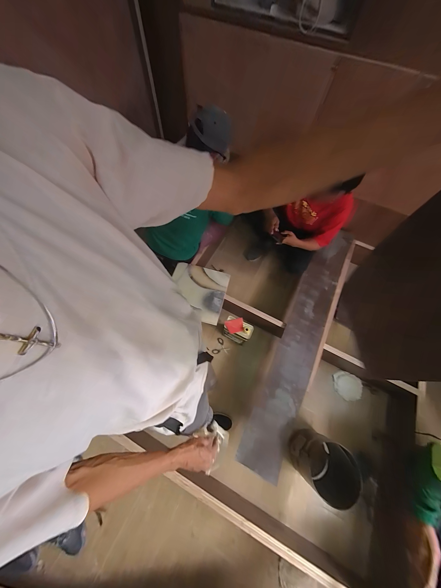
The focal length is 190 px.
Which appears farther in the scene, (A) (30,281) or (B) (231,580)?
(B) (231,580)

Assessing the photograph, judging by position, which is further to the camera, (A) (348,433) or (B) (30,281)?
(A) (348,433)

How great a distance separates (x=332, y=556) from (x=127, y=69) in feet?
9.503

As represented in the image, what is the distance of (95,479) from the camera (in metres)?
0.333

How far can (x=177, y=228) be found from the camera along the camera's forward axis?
109.2 cm

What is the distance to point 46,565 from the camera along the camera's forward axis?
36.23 inches

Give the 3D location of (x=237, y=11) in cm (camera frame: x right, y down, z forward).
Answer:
(8.9, -152.0, 103.5)

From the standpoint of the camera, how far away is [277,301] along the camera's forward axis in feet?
5.077

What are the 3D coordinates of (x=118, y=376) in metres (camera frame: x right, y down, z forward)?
(-0.117, 0.095, 0.221)

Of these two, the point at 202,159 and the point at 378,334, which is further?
the point at 378,334

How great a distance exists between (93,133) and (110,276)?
0.125 m

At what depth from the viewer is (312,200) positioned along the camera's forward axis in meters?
1.132

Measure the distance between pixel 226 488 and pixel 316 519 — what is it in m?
0.575

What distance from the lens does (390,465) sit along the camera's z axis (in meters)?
0.970

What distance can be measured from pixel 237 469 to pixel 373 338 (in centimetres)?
108.1

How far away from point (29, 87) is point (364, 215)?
185.8 centimetres

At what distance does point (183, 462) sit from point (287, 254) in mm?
1514

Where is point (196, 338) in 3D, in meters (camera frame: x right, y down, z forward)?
(-0.053, 0.098, 0.424)

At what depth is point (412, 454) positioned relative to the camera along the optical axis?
37.32 inches

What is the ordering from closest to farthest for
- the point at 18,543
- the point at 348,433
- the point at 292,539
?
the point at 18,543 → the point at 292,539 → the point at 348,433

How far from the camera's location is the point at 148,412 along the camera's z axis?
0.316 m

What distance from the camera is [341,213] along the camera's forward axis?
1090mm

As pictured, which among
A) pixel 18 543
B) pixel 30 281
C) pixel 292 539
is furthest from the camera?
pixel 292 539
